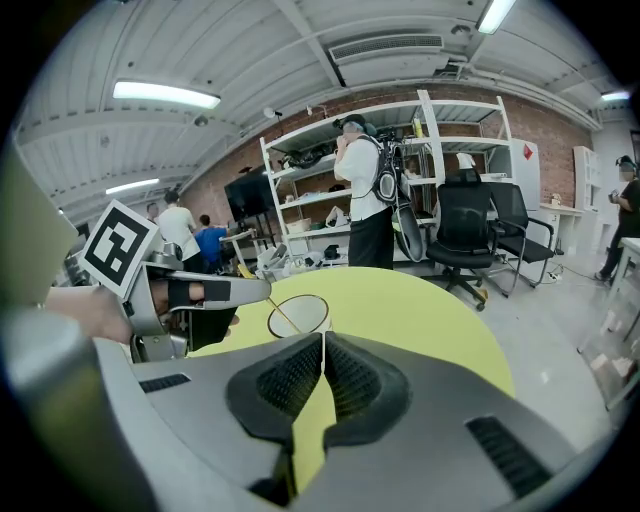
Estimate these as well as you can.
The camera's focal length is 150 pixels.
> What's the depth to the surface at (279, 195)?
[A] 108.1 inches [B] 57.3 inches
A
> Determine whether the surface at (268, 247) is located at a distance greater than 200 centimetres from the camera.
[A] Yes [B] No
A
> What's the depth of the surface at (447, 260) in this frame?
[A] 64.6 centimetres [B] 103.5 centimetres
B
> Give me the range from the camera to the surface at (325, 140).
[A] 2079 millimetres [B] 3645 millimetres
A
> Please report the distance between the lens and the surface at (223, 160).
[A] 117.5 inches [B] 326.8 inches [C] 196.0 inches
A
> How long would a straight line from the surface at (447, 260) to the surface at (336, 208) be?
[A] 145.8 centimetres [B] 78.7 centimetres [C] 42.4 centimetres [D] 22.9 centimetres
A
